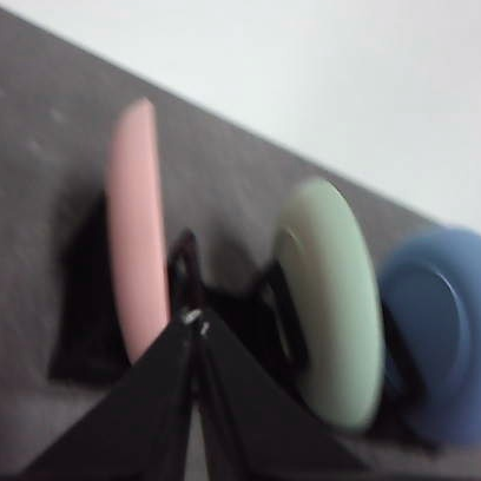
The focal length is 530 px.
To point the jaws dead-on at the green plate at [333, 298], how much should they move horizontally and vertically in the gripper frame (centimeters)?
8.9 to the right, 11.3 down
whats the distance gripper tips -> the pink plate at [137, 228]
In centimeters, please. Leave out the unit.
15.8
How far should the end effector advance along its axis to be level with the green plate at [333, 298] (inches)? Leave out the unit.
7.9
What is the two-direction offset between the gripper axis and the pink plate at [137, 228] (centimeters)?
3.1 to the left, 4.1 down
